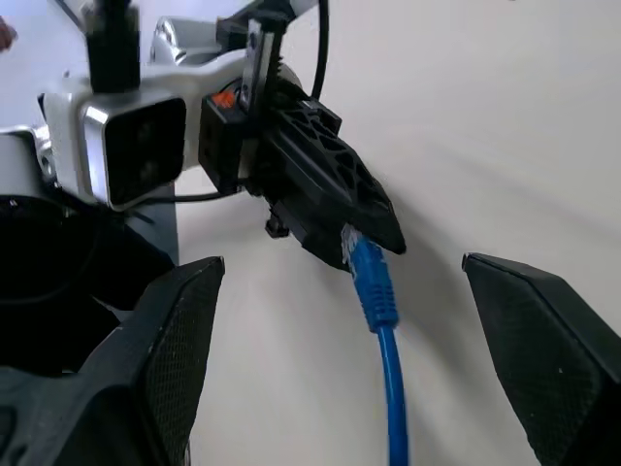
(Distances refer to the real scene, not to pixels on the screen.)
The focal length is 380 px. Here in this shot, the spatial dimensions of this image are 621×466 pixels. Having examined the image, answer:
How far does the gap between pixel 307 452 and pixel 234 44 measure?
19.0cm

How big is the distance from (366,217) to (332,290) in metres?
0.10

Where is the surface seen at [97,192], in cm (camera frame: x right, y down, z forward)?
(-7.7, -1.5, 14.1)

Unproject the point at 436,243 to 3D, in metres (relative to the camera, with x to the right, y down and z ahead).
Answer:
(0.067, 0.005, 0.199)

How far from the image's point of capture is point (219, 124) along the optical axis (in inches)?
5.91

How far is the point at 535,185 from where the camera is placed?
0.627 feet

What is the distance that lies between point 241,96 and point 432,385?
14.0 centimetres

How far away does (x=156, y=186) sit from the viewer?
0.16 m

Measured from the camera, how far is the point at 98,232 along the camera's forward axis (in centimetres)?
22.3

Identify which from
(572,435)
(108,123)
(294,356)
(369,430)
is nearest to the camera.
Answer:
(572,435)

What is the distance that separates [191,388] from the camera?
3.04 inches

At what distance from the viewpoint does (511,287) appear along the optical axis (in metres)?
0.08

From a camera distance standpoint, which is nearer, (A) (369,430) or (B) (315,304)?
(A) (369,430)

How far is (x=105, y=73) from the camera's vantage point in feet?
0.42

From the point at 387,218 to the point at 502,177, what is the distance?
11.5cm

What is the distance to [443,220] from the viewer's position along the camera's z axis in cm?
20.5

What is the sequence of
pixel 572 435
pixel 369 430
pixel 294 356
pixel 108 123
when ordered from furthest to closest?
pixel 294 356 → pixel 369 430 → pixel 108 123 → pixel 572 435

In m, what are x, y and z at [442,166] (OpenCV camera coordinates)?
(0.082, -0.040, 0.230)

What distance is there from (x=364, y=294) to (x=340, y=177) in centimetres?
4.1

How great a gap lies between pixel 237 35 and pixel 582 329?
183mm

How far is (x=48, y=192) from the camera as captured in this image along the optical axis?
0.649 ft

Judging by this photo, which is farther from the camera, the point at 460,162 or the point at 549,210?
the point at 460,162
